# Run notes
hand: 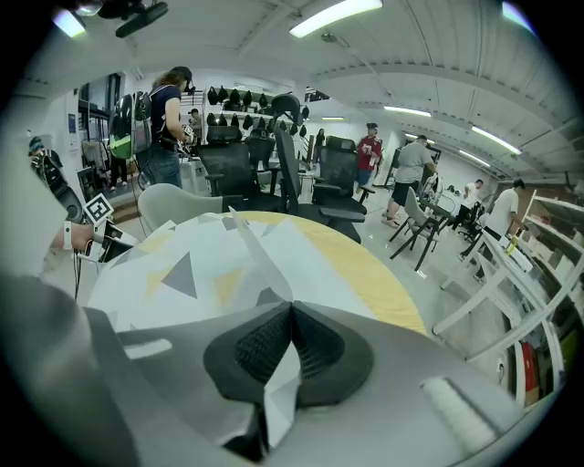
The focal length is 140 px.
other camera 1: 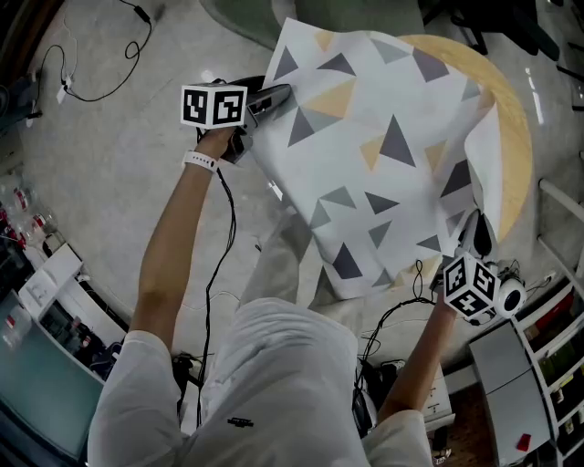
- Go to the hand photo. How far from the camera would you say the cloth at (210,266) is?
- Its depth is about 0.225 metres.
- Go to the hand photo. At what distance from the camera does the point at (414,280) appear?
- Maybe 1.138 metres.
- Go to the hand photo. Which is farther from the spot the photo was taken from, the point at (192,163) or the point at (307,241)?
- That's the point at (192,163).
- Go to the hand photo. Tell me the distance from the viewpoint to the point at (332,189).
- I'd say 1.129 metres.
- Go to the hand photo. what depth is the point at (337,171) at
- Approximately 1.501 metres.
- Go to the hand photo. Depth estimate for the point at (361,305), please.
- 0.176 metres or so.
